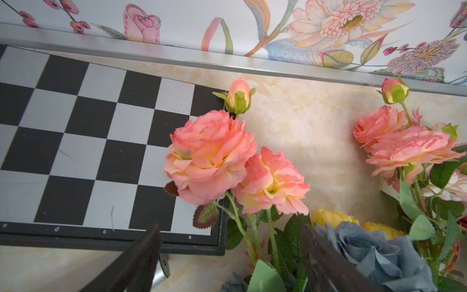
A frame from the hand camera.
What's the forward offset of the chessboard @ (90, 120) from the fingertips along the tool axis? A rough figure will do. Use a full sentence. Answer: Measured along the approach axis, the fingertips are short of the chessboard @ (90, 120) by 9 centimetres.
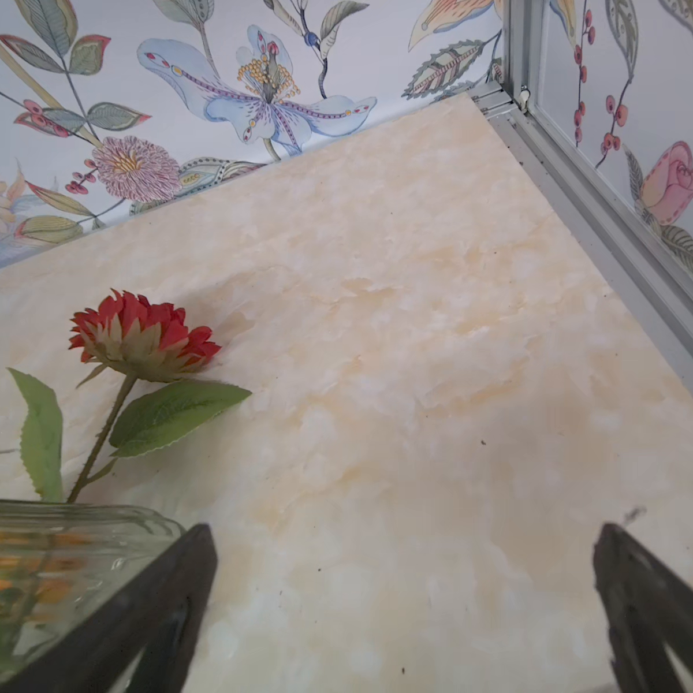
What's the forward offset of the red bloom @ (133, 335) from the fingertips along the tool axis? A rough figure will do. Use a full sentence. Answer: Measured along the approach axis, the fingertips are short of the red bloom @ (133, 335) by 17 centimetres.
